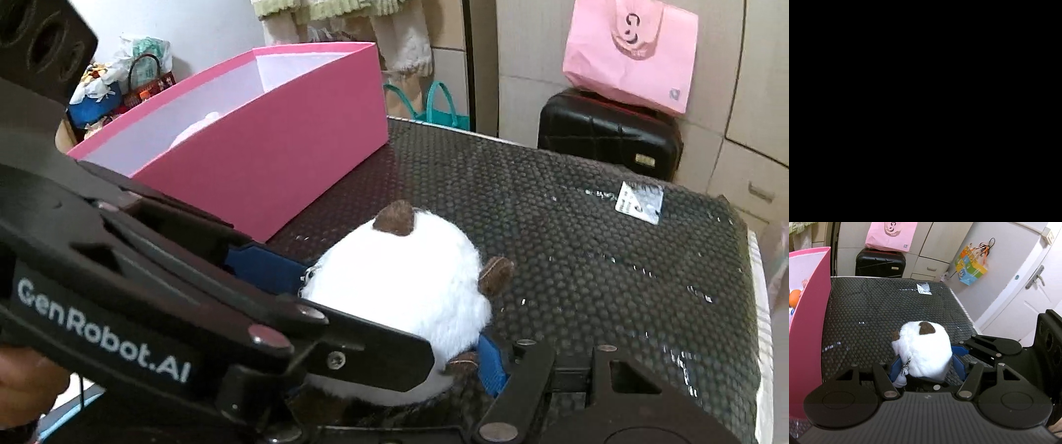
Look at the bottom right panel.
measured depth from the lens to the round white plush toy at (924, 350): 13.3 cm
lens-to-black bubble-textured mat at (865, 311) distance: 24.5 cm
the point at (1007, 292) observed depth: 67.1 cm
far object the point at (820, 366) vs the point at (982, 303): The point at (982, 303)
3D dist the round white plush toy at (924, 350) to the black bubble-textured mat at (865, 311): 17.7 cm
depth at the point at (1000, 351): 14.2 cm
